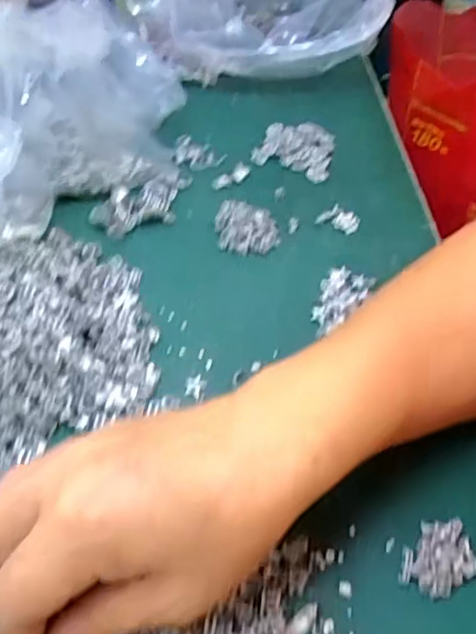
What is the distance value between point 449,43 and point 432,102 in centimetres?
10.4

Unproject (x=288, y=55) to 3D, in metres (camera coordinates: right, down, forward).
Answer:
(0.040, -0.197, 0.461)

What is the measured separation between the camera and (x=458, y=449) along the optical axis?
276mm

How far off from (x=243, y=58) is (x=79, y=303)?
246 millimetres

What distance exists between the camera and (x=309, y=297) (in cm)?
34.7

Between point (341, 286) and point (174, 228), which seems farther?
point (174, 228)

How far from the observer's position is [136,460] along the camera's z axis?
20.3 cm

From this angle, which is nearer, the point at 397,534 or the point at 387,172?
the point at 397,534

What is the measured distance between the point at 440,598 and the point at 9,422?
0.202m

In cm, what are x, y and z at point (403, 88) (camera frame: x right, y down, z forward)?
(23.3, -31.9, 83.8)

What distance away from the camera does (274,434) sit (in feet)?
0.712

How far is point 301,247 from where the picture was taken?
14.76 inches

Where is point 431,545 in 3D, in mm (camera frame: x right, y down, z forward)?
(80, 94, 247)

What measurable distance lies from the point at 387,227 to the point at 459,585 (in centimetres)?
21.8

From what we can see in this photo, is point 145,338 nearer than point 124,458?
No

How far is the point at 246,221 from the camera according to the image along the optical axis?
38.2cm

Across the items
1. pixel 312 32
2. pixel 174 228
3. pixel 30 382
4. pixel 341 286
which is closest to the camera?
pixel 30 382

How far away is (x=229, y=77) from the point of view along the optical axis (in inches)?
19.29

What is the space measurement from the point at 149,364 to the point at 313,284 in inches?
4.01

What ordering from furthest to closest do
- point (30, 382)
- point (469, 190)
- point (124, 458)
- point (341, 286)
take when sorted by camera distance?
point (469, 190) > point (341, 286) > point (30, 382) > point (124, 458)

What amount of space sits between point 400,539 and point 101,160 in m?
0.306

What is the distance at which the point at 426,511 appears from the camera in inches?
10.29

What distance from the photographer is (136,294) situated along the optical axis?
0.358 metres
